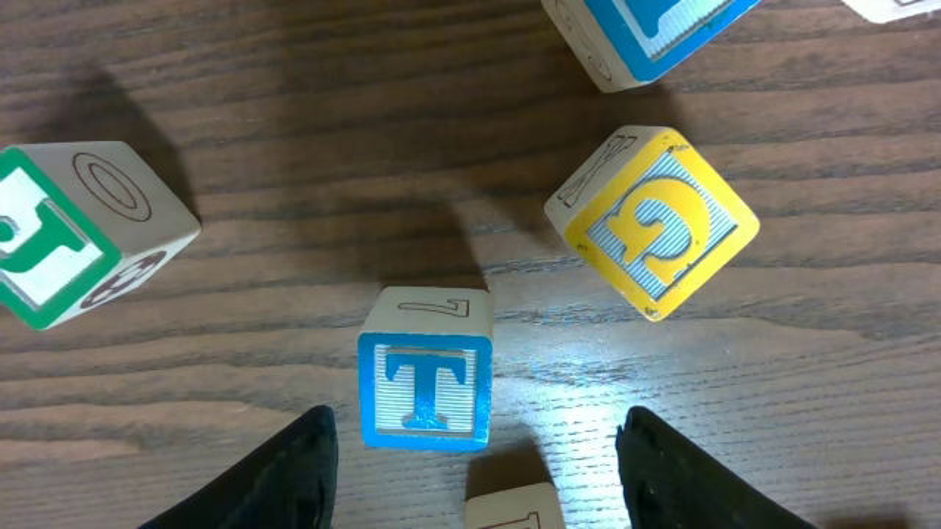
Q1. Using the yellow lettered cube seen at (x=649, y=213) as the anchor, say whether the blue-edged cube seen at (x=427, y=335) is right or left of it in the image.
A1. left

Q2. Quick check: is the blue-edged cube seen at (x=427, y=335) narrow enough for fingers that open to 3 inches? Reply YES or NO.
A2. YES

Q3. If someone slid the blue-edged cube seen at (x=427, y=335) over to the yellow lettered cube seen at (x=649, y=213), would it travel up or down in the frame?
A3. up

